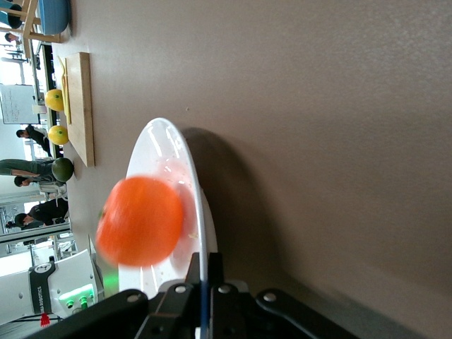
With the orange @ (142, 219) as the destination, does the wooden cutting board @ (78, 63) travel closer to the camera or farther from the camera?
=> closer
In the image, does the wooden cutting board @ (78, 63) appear up or down from the orange @ (142, 219)?
=> up
Can you confirm whether the orange @ (142, 219) is narrower than 3 centimetres?
=> no
left or right: which way should the wooden cutting board @ (78, 63) move to be centred horizontally in the shot?
=> right
